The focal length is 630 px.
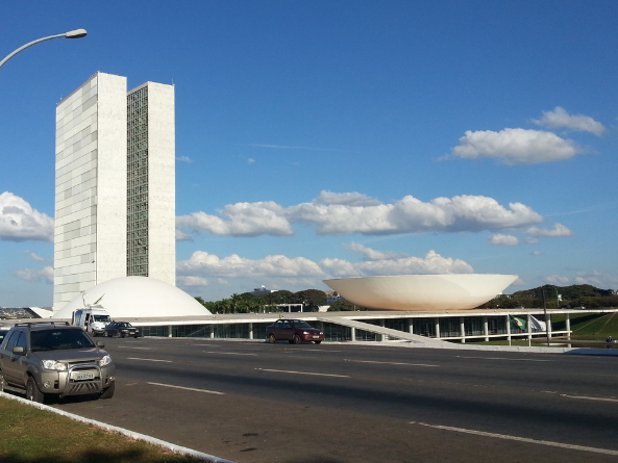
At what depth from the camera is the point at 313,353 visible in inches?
1104

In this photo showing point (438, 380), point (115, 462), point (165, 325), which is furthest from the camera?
point (165, 325)

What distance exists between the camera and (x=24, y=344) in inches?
537

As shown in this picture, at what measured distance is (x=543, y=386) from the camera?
48.7ft

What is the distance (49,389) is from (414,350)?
20.3 m

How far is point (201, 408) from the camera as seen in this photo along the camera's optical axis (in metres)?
12.6

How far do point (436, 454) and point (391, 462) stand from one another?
73 centimetres

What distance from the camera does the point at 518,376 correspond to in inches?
675

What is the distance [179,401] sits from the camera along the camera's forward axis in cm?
1367

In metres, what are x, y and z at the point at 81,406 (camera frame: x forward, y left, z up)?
(13.09, 4.79, -3.70)

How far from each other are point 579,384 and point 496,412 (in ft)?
15.9

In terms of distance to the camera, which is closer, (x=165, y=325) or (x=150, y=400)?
(x=150, y=400)

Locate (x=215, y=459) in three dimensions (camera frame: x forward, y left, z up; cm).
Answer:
(751, 112, -272)

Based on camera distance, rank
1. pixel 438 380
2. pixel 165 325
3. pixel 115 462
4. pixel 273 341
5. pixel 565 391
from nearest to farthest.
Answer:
1. pixel 115 462
2. pixel 565 391
3. pixel 438 380
4. pixel 273 341
5. pixel 165 325

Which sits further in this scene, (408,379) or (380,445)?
(408,379)

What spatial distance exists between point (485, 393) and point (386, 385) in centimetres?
264

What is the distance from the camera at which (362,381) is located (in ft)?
54.3

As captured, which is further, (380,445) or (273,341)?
(273,341)

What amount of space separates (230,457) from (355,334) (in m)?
56.8

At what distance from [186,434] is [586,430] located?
6.08m

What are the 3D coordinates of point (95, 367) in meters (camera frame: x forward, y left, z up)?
(13.11, 4.50, -2.88)

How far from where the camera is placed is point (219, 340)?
44.3m

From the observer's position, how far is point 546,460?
789 centimetres
